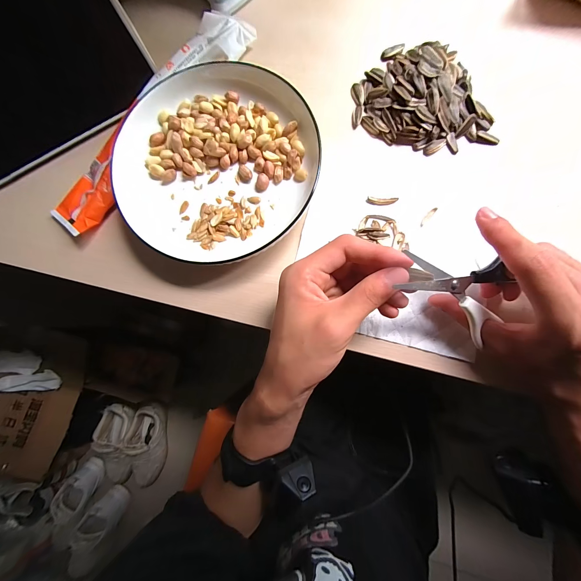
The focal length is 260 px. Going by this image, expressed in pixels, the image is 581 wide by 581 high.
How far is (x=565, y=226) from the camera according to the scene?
238mm

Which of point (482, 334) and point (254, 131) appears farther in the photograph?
point (254, 131)

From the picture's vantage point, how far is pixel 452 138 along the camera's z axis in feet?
0.778

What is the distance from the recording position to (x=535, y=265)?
0.492ft

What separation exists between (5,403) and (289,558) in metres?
1.015

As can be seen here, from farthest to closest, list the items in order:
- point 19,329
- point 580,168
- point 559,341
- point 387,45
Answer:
point 19,329
point 387,45
point 580,168
point 559,341

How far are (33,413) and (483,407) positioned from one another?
1.266 metres

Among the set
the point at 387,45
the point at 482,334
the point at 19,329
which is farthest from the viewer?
the point at 19,329

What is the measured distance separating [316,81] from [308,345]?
0.264 metres

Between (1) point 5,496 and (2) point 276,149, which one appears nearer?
(2) point 276,149

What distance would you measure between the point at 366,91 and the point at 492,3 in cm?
15.2

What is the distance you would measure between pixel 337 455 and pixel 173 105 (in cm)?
47.7

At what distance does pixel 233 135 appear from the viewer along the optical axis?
23.8 cm

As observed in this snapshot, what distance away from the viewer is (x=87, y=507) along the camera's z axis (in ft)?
2.925

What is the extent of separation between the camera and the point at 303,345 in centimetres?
16.7

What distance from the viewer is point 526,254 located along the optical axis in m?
0.153

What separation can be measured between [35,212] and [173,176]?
0.157 metres

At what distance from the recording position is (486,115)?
234mm

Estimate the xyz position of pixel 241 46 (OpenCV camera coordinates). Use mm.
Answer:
(-50, -248, 261)

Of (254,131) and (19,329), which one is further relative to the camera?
(19,329)

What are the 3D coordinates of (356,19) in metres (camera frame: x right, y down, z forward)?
(0.068, -0.281, 0.266)

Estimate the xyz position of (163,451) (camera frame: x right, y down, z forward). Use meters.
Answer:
(-0.454, 0.573, 0.916)

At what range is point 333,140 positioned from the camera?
0.250 metres
